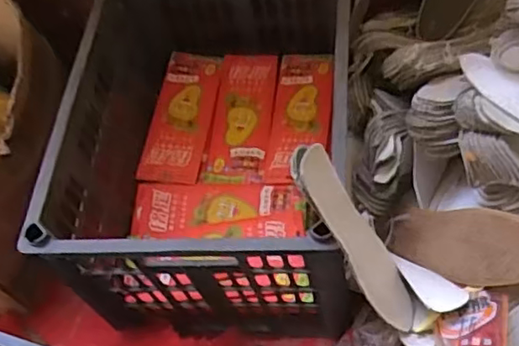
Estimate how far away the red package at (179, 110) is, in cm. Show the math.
Edge pixels: (197, 55), (165, 183)
Real size ≈ 20.2 cm
Size in the image = sqrt((197 - 165)^2 + (183 - 55)^2) = 132 px
Focal length ≈ 600 px
Depth = focal length * real size / size in the image = 600 * 20.2 / 132 = 91.8 cm
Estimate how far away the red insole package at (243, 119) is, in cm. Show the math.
Edge pixels: (252, 55), (230, 183)
Real size ≈ 19.9 cm
Size in the image = sqrt((252 - 230)^2 + (183 - 55)^2) = 130 px
Depth = focal length * real size / size in the image = 600 * 19.9 / 130 = 91.8 cm
